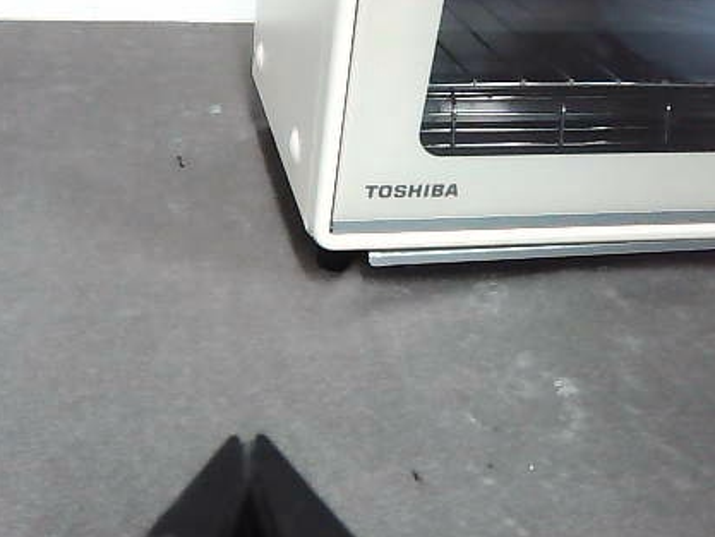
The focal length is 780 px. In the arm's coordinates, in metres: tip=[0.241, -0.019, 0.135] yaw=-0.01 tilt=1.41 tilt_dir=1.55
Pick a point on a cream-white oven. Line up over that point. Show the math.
Cream-white oven: pixel (417, 62)
Spot straight below the gripper: below the image
Error right in the image: about 0.066 m
Error up in the image: about 0.212 m
Image right, in the arm's axes = (cos(yaw), sin(yaw)) = (cos(-0.01), sin(-0.01)) = (1.000, -0.010)
Image up, in the arm's axes = (-sin(yaw), cos(yaw)) = (0.010, 1.000)
Move = error right * image right + error up * image up = 0.066 * (1.000, -0.010) + 0.212 * (0.010, 1.000) = (0.068, 0.211) m
New position = tip + move = (0.241, -0.019) + (0.068, 0.211) = (0.309, 0.192) m
Distance to move = sqrt(0.068^2 + 0.211^2) = 0.222 m
Lined up before the move (within 0.02 m)? 0.222 >= 0.02, so no
